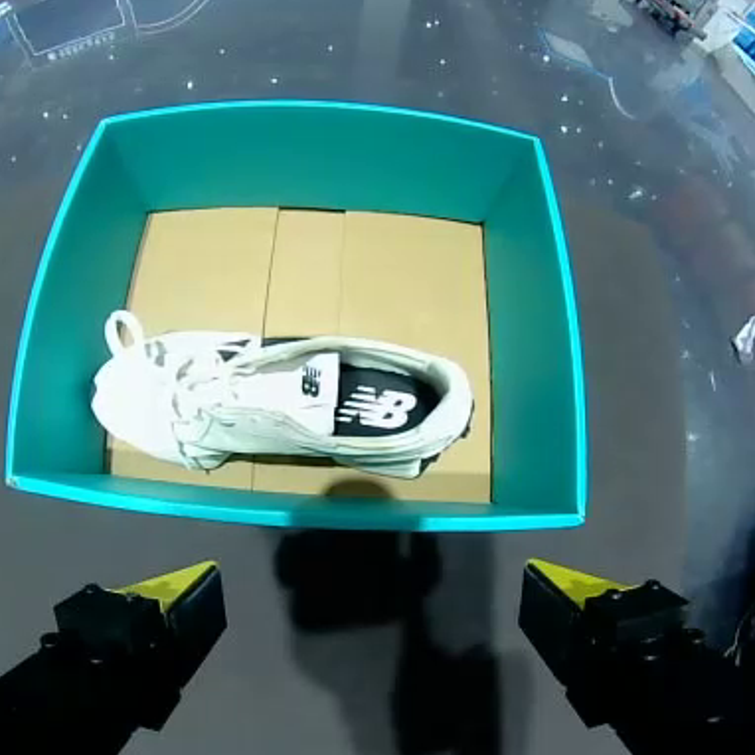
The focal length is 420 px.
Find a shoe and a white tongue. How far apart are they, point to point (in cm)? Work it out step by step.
Shoe: at (194, 398), depth ≈ 25.9 cm
White tongue: at (305, 390), depth ≈ 25.4 cm
Offset across the image ≈ 7.6 cm
Depth offset = 25.9 - 25.4 = 0.5 cm
Total distance = √(offset across the image² + depth offset²) = √(7.6² + 0.5²) = 7.6 cm
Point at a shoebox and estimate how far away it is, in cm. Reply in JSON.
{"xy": [273, 220], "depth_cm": 37.3}
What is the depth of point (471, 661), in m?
0.343
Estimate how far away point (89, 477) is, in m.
0.270
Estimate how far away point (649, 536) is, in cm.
38.3
